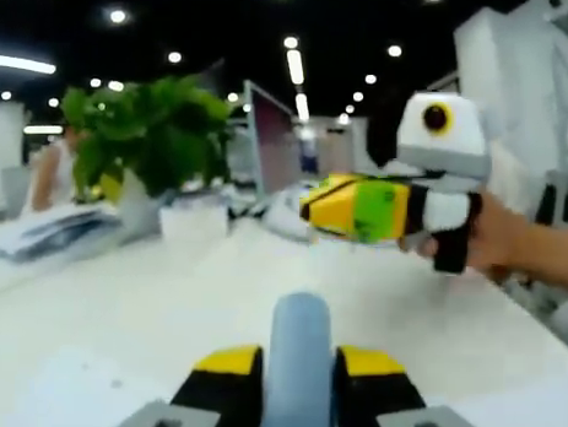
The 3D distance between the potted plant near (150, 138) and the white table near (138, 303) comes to 22 centimeters.
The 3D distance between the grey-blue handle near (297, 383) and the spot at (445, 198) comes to 11 centimeters.
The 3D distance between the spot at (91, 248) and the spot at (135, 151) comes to 15 centimeters.
